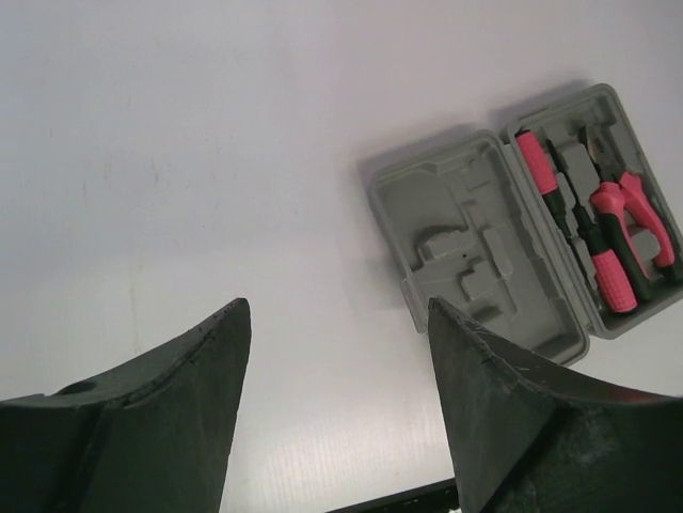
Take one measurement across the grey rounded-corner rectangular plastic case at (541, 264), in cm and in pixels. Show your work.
True span ≈ 19.7 cm
Edges: (489, 132), (578, 357)
Apparent span = sqrt((578 - 489)^2 + (357 - 132)^2) = 242 px
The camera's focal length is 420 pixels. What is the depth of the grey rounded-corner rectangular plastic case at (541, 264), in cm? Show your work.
Distance = focal length * true span / apparent span = 420 * 19.7 / 242 = 34.2 cm
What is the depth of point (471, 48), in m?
0.370
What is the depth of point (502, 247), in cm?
33.8
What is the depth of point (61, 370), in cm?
27.9
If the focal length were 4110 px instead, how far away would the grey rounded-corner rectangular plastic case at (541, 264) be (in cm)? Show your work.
Distance = focal length * true span / apparent span = 4110 * 19.7 / 242 = 334.6 cm
